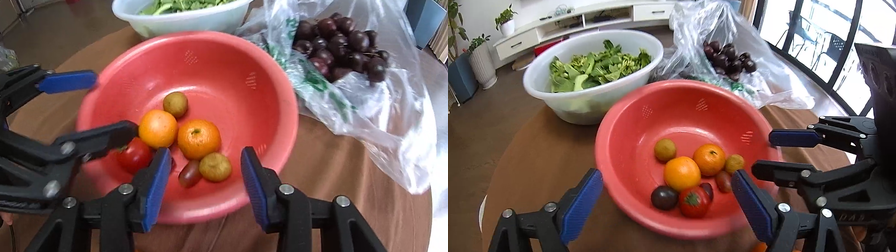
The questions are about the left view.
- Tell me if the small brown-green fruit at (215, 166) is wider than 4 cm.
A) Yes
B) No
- B) No
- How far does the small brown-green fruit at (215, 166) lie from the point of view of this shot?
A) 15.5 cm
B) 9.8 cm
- A) 15.5 cm
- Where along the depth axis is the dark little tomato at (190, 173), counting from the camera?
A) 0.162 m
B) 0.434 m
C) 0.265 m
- A) 0.162 m
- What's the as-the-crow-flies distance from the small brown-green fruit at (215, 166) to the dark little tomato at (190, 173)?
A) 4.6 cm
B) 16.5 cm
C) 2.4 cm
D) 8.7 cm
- C) 2.4 cm
